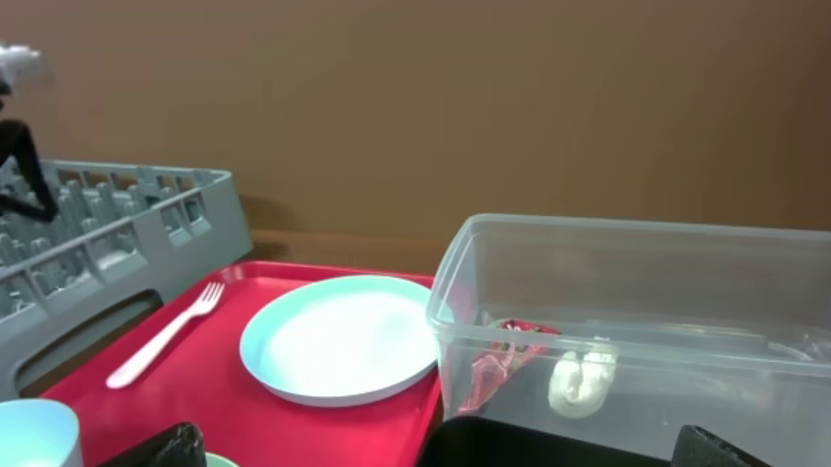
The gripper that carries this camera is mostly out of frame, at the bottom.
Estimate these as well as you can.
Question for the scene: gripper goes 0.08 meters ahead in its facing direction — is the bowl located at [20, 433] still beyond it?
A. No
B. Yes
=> B
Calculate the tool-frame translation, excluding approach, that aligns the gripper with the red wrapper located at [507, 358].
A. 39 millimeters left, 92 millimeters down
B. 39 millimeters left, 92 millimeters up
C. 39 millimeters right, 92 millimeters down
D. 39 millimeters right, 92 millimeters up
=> C
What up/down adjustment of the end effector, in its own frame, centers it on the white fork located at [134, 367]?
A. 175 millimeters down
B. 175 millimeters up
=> A
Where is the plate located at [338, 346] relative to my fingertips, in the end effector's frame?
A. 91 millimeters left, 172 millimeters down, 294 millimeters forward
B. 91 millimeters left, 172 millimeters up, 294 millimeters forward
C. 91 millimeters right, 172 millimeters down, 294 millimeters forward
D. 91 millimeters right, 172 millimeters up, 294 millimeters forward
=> A
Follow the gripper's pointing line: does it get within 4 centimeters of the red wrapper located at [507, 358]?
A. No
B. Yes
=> A
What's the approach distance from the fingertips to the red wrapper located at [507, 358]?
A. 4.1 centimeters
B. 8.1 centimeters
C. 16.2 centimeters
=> C
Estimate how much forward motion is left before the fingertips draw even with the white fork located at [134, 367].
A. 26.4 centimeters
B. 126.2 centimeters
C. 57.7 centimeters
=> A
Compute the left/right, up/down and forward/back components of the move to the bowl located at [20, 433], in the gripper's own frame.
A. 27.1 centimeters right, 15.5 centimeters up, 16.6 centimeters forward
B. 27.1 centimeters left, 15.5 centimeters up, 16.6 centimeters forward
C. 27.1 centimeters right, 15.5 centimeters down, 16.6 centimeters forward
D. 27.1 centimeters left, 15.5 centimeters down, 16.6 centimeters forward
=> D
